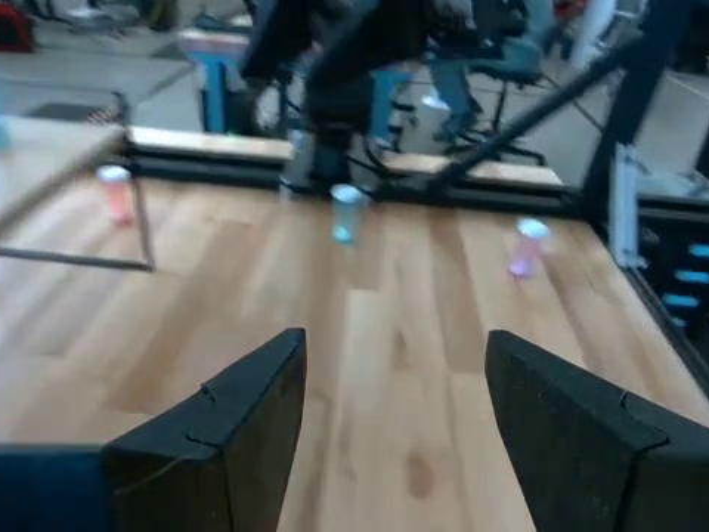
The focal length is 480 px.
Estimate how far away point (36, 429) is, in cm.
33.2
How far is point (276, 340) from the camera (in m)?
0.098
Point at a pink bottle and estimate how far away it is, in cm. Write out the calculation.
Pixel: (114, 175)
Edge pixels: (112, 166), (118, 224)
Size in pixels = sqrt((118 - 112)^2 + (224 - 166)^2) = 58 px
True size: about 6.7 cm
Depth = focal length * true size / size in pixels = 480 * 6.7 / 58 = 55.4 cm
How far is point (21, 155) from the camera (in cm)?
34.6
